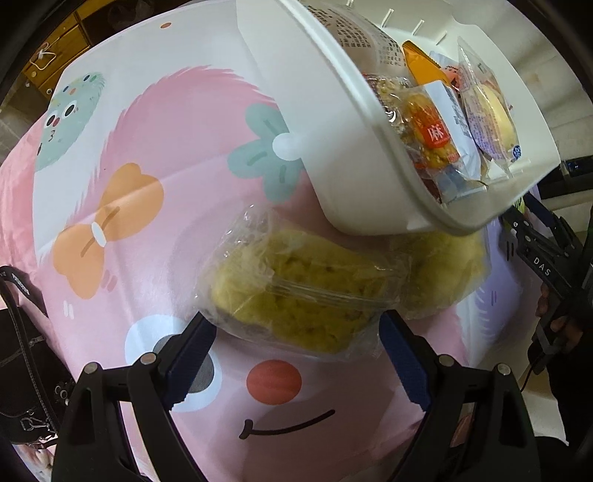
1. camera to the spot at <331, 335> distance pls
approximately 10.9 centimeters
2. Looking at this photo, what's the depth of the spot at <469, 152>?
approximately 11.3 centimeters
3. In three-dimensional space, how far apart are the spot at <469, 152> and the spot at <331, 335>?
approximately 15.1 centimeters
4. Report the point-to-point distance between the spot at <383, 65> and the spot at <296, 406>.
approximately 23.3 centimeters
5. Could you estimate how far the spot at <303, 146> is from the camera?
approximately 12.0 centimeters
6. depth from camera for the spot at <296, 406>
approximately 12.4 centimeters
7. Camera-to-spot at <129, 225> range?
approximately 11.2 centimeters
